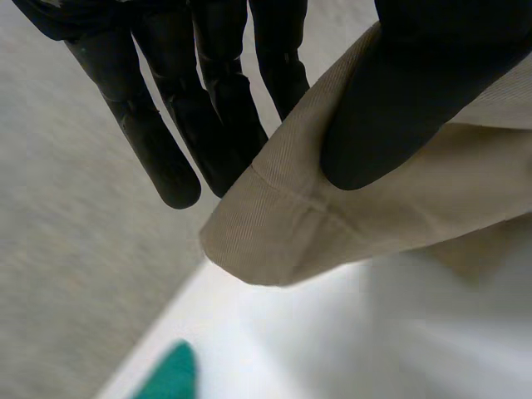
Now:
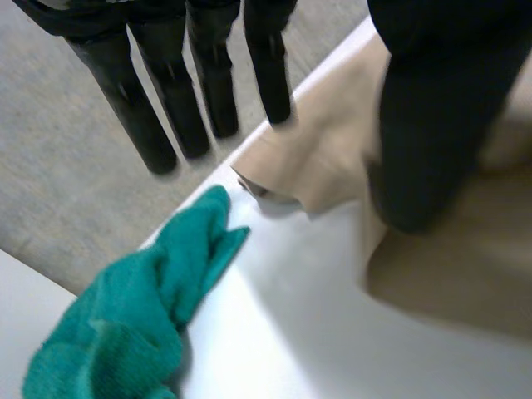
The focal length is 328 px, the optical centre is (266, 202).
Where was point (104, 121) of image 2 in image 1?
[44, 268]
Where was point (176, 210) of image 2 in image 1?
[130, 346]
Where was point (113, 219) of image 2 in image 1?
[57, 371]
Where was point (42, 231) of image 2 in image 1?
out of view
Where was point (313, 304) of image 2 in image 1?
out of view
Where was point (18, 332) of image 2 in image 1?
out of view
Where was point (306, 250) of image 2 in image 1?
out of view
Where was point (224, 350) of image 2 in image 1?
out of view
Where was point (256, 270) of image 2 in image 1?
out of view
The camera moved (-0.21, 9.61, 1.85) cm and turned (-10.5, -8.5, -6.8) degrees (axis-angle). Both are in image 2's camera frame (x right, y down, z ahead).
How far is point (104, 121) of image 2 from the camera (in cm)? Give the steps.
Same point in image 1: (44, 268)
Lens distortion: small
Without the rotation = (44, 268) rotated by (10.5, 8.5, 6.8) degrees = (109, 183)
Parallax in y = 183 − 121 = 62 px
Pixels from centre = 183 − 202 = -19 px
Depth = (focal length × move down − pixels from centre × move ahead) ÷ parallax = (328 × 9.61 − (-19) × 1.85) ÷ 62 = (3152.08 − (-35.15)) ÷ 62 = 3187.23 ÷ 62 = 51.4 cm
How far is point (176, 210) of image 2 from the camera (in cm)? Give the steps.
Same point in image 1: (130, 346)
Lens distortion: small
Without the rotation = (130, 346) rotated by (10.5, 8.5, 6.8) degrees = (179, 262)
Parallax in y = 262 − 210 = 52 px
Pixels from centre = 262 − 202 = 60 px
Depth = (focal length × move down − pixels from centre × move ahead) ÷ parallax = (328 × 9.61 − 60 × 1.85) ÷ 52 = (3152.08 − 111) ÷ 52 = 3041.08 ÷ 52 = 58.5 cm
